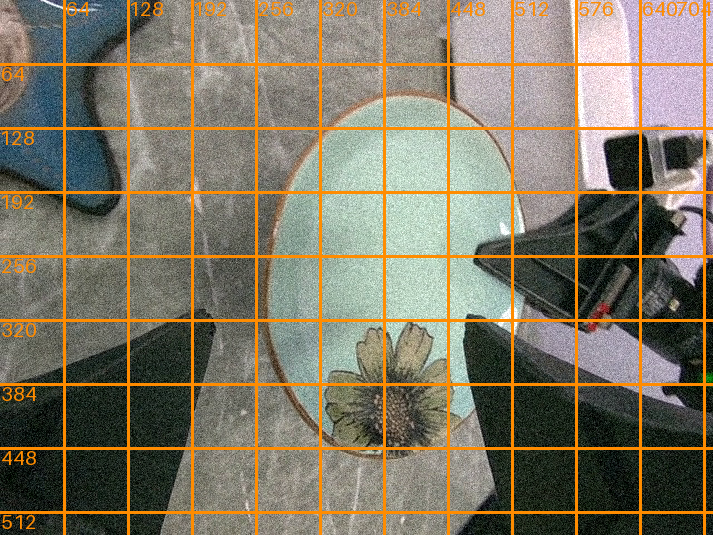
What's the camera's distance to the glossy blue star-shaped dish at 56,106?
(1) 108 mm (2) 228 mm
2
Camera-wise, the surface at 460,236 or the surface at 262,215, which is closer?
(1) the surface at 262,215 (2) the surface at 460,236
2
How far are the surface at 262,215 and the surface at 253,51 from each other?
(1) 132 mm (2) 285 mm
1
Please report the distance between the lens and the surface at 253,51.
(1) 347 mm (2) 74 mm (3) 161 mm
1
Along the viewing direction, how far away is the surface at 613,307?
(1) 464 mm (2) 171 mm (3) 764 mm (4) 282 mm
4
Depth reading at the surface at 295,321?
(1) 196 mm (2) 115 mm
1
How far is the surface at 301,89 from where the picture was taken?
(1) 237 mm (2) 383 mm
2
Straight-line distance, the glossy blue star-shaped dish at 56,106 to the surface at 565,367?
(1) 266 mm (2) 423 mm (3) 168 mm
1
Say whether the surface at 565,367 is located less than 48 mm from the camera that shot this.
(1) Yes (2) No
2
